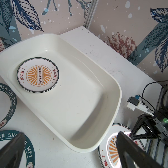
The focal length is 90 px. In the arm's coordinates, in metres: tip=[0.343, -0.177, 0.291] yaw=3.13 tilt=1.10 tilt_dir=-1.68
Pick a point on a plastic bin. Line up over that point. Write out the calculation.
Plastic bin: at (67, 104)
Where the gripper would land: (53, 149)
Error right in the image ~ 0.044 m
Error up in the image ~ 0.149 m
Image right, in the arm's axes = (cos(yaw), sin(yaw)) = (cos(3.13), sin(3.13)) = (-1.000, 0.012)
Image up, in the arm's axes = (-sin(yaw), cos(yaw)) = (-0.012, -1.000)
Move = error right * image right + error up * image up = 0.044 * (-1.000, 0.012) + 0.149 * (-0.012, -1.000) = (-0.046, -0.148) m
New position = tip + move = (0.343, -0.177) + (-0.046, -0.148) = (0.297, -0.325) m
Length of the move = sqrt((-0.046)**2 + (-0.148)**2) = 0.155 m
Lined up before moving (within 0.02 m)? 0.155 >= 0.02, so no
